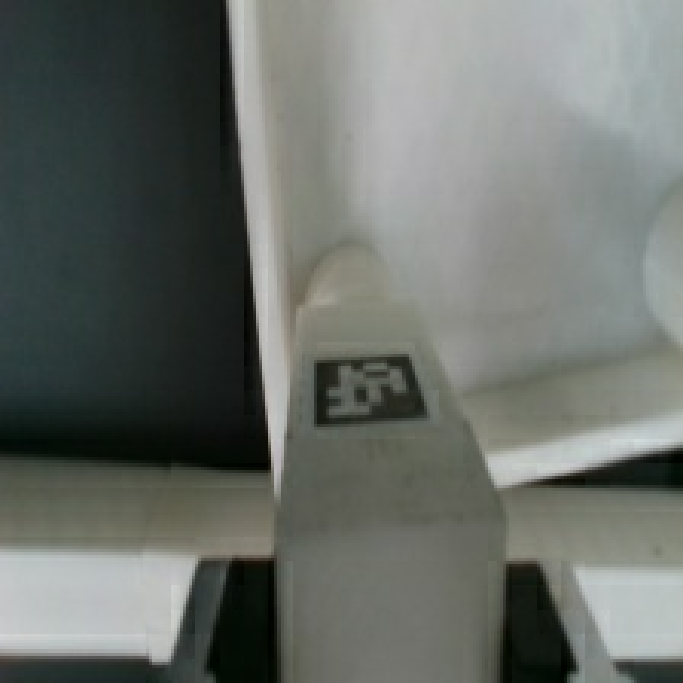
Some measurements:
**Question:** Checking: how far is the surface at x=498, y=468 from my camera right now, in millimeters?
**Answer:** 144 millimeters

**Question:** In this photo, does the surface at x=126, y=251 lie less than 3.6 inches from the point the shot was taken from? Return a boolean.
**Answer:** false

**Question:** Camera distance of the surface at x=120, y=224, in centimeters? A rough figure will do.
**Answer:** 15 centimeters

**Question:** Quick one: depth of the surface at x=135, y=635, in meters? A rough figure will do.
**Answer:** 0.14 meters

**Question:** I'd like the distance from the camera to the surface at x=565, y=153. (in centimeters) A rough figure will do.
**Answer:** 15 centimeters

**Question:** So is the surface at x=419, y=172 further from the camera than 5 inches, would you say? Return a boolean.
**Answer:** true

